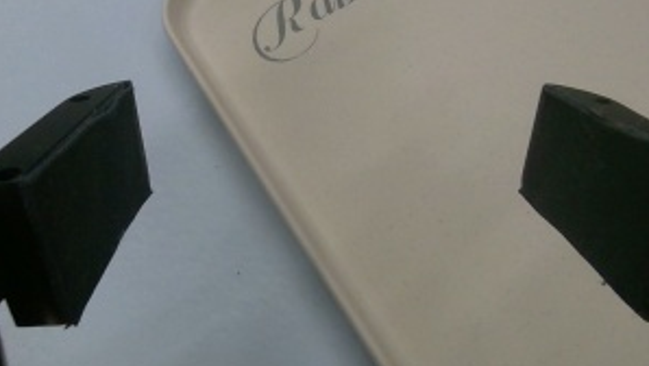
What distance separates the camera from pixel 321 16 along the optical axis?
20.5 centimetres

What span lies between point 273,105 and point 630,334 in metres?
0.145

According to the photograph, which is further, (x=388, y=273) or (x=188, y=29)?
(x=188, y=29)

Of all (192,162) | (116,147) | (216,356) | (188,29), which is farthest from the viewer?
(188,29)

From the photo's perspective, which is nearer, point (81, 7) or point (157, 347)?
point (157, 347)

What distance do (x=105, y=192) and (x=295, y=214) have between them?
0.093 metres

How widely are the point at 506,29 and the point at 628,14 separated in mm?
52

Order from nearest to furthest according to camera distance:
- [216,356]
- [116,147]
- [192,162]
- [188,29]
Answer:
[116,147] → [216,356] → [192,162] → [188,29]

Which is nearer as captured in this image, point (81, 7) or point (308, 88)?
point (308, 88)

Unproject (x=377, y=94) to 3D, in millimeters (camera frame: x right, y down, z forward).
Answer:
(21, -36, 190)

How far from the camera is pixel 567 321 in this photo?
155 mm

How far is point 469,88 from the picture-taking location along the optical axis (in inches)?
7.45

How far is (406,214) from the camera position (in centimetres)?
17.1

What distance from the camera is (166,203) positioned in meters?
0.179

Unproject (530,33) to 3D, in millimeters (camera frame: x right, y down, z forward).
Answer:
(86, -63, 197)

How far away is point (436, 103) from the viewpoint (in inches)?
7.37

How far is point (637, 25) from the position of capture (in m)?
0.196

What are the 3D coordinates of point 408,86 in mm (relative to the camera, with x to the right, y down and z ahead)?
(34, -39, 191)

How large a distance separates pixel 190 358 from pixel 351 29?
0.143 m

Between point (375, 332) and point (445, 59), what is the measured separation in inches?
4.38

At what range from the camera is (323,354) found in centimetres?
15.8

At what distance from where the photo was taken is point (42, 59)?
20.7 centimetres
